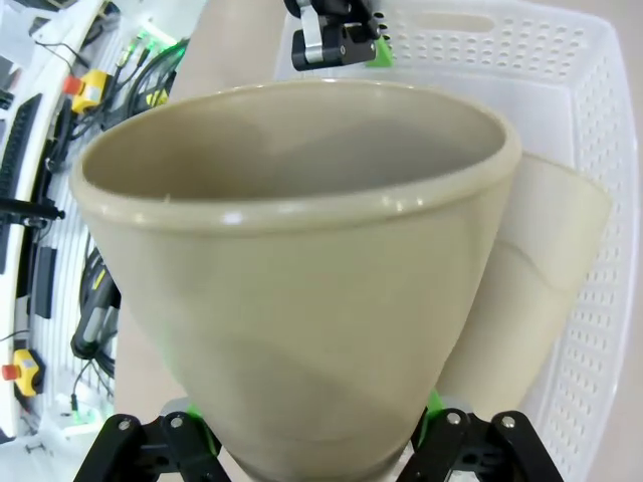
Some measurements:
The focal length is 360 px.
Q1. How far is the spot at pixel column 563, row 42 from where the picture was taken?
A1. Looking through the camera, the spot at pixel column 563, row 42 is about 16.8 centimetres away.

Q2. Depth reading at the spot at pixel column 86, row 295?
A2. The spot at pixel column 86, row 295 appears at a camera distance of 55.3 centimetres.

Q3. How far away from the viewer does the spot at pixel column 597, row 461 sit?
A3. The depth of the spot at pixel column 597, row 461 is 17.9 centimetres.

Q4. What's the 3D distance the spot at pixel column 563, row 42 to the spot at pixel column 543, row 152?
A4. The Euclidean distance from the spot at pixel column 563, row 42 to the spot at pixel column 543, row 152 measures 8.2 centimetres.

Q5. I want to know how far the spot at pixel column 477, row 88 is from the camera.
A5. The camera depth at the spot at pixel column 477, row 88 is 24.0 centimetres.

Q6. Work out how far the spot at pixel column 28, row 98 is from the camera's viewpoint.
A6. Along the camera's viewing axis, the spot at pixel column 28, row 98 is 67.0 centimetres out.

Q7. Depth estimate for the spot at pixel column 65, row 378, please.
A7. The camera is separated from the spot at pixel column 65, row 378 by 55.8 centimetres.

Q8. Estimate the camera's range to the spot at pixel column 543, row 152.
A8. The spot at pixel column 543, row 152 lies at roughly 22.0 centimetres from the camera.

